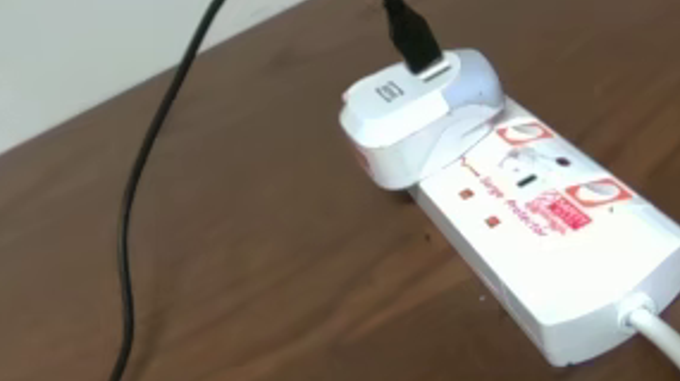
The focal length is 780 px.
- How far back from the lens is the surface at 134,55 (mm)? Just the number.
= 587
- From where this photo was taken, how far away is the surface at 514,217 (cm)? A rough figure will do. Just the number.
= 29
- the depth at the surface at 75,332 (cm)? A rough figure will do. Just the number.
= 38
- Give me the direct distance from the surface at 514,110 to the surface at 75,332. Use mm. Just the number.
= 237
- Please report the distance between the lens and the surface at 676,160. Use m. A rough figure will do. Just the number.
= 0.32
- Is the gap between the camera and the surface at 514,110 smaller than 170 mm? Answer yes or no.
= No
